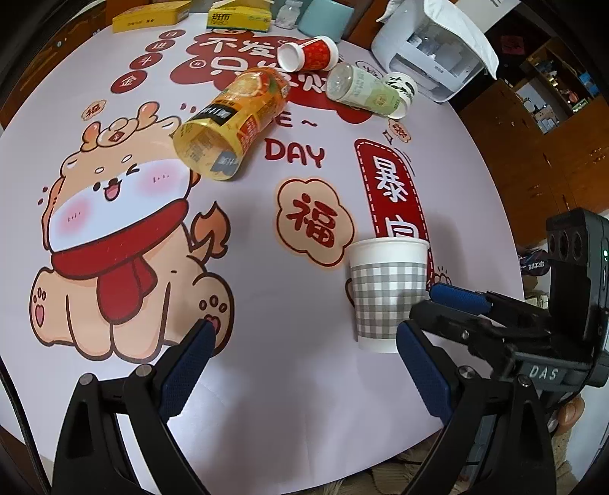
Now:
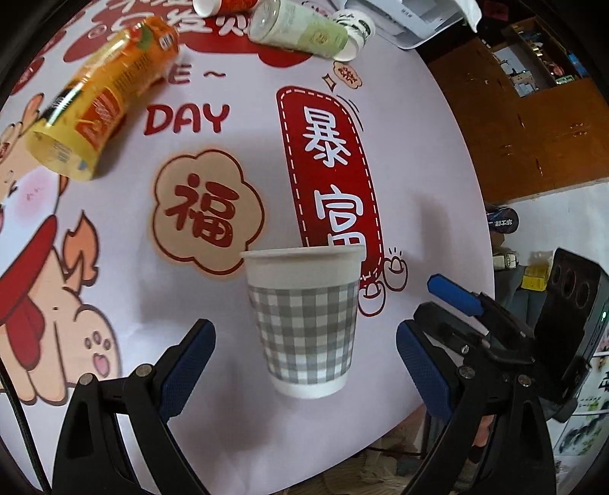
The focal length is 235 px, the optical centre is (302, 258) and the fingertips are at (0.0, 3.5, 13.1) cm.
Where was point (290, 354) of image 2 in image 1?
[386, 312]
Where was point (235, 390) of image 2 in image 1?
[323, 355]
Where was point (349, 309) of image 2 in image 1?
[423, 282]
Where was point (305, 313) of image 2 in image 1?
[398, 278]
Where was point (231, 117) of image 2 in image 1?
[326, 157]
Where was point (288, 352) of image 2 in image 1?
[384, 311]
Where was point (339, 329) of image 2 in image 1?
[417, 295]
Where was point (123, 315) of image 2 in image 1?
[246, 286]
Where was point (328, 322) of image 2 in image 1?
[411, 287]
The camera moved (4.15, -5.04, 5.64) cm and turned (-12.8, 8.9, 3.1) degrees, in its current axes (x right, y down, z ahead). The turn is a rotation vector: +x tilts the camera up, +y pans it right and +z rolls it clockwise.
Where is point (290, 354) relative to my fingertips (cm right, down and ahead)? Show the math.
Same point in image 1: (386, 312)
Lens distortion: small
Without the rotation = (386, 312) rotated by (12.8, -8.9, -3.1) degrees = (346, 254)
Disparity in y = 254 − 354 = -100 px
Pixels from centre = 254 − 258 = -4 px
Depth = (focal length × move down − pixels from centre × move ahead) ÷ disparity = (235 × (-5.04) − (-4) × 5.64) ÷ (-100) = (-1184.4 − (-22.56)) ÷ (-100) = -1161.84 ÷ (-100) = 11.6 cm
Right of the camera ≈ -0.6 cm
Down from the camera ≈ 5.0 cm
From the fingertips = (right, down, depth) − fingertips = (-0.6, 5.0, 11.6) − (0.0, 3.5, 13.1) = (-0.6, 1.5, -1.5) cm
Between the fingers? maybe
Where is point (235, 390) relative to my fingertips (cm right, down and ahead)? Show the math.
Same point in image 1: (323, 355)
Lens distortion: too large to triangulate
Depth ≈ 14.2 cm
Right of the camera ≈ -4.8 cm
Down from the camera ≈ 9.4 cm
From the fingertips = (right, down, depth) − fingertips = (-4.8, 9.4, 14.2) − (0.0, 3.5, 13.1) = (-4.8, 5.9, 1.1) cm
Between the fingers? no
